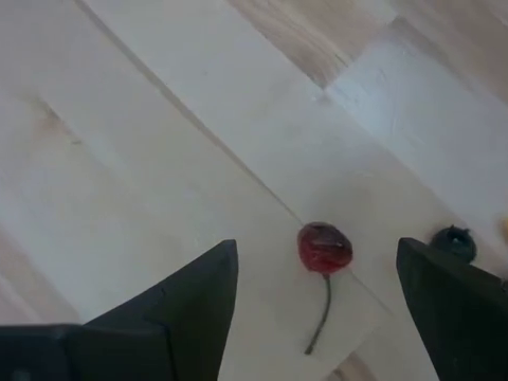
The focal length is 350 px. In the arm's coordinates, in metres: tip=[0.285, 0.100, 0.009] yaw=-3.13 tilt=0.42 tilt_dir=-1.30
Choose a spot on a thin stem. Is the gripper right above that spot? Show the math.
Thin stem: pixel (328, 282)
Going straight down, the gripper lands at: (319, 249)
Error right in the image: about 0.003 m
Error up in the image: about -0.015 m
Image right, in the arm's axes = (cos(yaw), sin(yaw)) = (cos(-3.13), sin(-3.13)) = (-1.000, -0.012)
Image up, in the arm's axes = (-sin(yaw), cos(yaw)) = (0.012, -1.000)
Move = error right * image right + error up * image up = 0.003 * (-1.000, -0.012) + (-0.015) * (0.012, -1.000) = (-0.003, 0.015) m
Target = tip + move = (0.285, 0.100) + (-0.003, 0.015) = (0.282, 0.115) m
Distance to move = sqrt((-0.003)^2 + 0.015^2) = 0.015 m
Lined up (within 0.02 m)? 0.015 < 0.02, so yes
